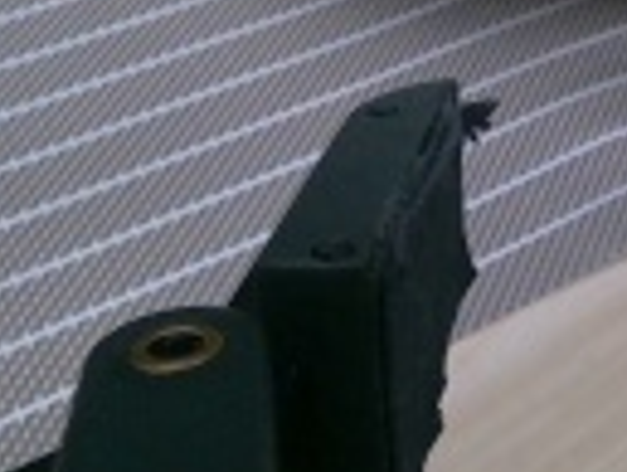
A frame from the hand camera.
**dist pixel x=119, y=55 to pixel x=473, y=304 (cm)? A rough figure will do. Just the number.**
10

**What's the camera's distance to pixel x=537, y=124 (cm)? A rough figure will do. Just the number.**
23

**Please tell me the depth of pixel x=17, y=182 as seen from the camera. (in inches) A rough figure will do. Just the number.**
9

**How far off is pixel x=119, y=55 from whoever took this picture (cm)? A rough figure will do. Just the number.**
25

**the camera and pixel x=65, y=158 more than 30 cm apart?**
no

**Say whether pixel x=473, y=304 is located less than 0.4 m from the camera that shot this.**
yes

